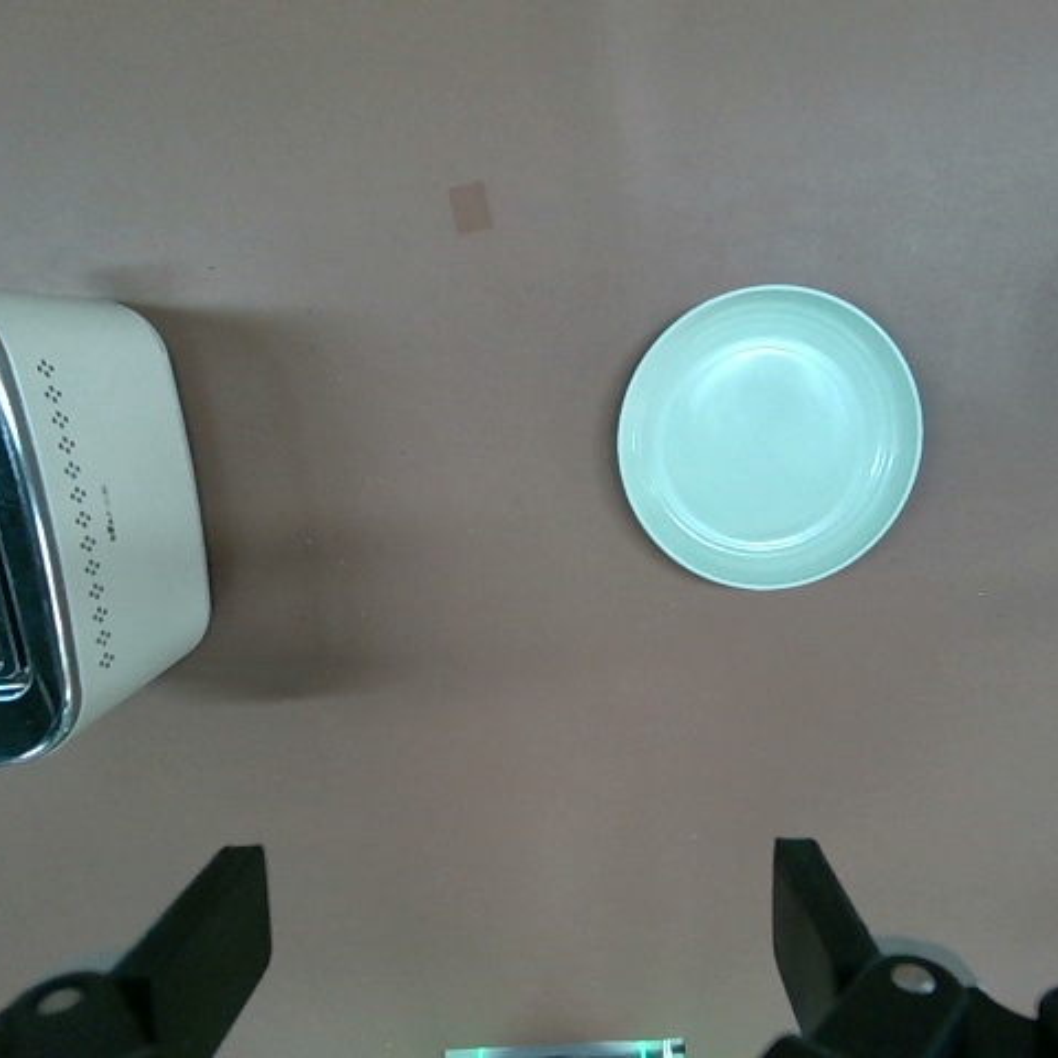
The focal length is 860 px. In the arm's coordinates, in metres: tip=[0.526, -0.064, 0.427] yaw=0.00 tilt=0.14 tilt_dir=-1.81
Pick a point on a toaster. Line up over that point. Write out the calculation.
Toaster: pixel (31, 483)
Spot straight below the gripper: (585, 490)
Gap right in the picture: about -0.265 m
Gap up in the picture: about 0.037 m
Picture right, in the arm's axes = (cos(yaw), sin(yaw)) = (cos(0.00), sin(0.00)) = (1.000, 0.000)
Picture up, in the arm's axes = (-sin(yaw), cos(yaw)) = (0.000, 1.000)
Move = gap right * picture right + gap up * picture up = -0.265 * (1.000, 0.000) + 0.037 * (0.000, 1.000) = (-0.265, 0.037) m
New position = tip + move = (0.526, -0.064) + (-0.265, 0.037) = (0.261, -0.027) m
Distance to move = sqrt((-0.265)^2 + 0.037^2) = 0.268 m
Lined up before the move (within 0.02 m)? 0.268 >= 0.02, so no
